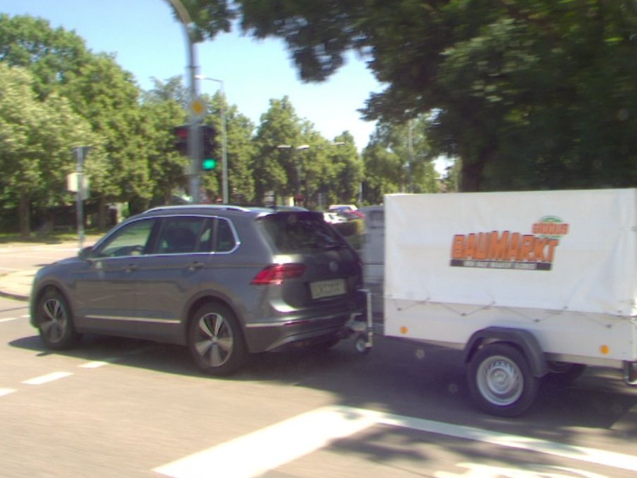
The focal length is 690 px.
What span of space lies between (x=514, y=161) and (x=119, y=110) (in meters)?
51.1

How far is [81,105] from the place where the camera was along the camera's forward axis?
5767cm

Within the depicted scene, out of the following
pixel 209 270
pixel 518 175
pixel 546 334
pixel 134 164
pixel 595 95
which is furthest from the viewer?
pixel 134 164

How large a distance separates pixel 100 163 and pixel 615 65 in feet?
147

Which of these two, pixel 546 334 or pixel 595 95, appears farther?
pixel 595 95

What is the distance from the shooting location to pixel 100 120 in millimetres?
55659

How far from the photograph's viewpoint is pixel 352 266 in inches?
270

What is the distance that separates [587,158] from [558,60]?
1726mm

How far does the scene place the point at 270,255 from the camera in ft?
21.6

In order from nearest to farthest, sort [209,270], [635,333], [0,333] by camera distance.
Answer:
[635,333]
[209,270]
[0,333]

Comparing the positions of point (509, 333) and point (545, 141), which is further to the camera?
point (545, 141)

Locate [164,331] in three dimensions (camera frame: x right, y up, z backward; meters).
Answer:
(-1.57, -0.91, -7.29)

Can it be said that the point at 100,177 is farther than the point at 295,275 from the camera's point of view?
Yes

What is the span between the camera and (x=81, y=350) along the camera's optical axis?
8320mm

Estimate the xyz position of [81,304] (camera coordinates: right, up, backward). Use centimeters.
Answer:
(-272, -72, -821)

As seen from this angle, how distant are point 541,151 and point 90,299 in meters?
7.71

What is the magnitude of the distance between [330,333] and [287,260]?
0.77m

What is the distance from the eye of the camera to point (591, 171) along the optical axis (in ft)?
37.2

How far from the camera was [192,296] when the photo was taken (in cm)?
698

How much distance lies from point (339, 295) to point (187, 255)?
165cm

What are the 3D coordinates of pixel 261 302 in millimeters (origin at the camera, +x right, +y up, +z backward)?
(-517, -558, -6479)

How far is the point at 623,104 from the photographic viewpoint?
10.2 metres

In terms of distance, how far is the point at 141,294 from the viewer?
294 inches
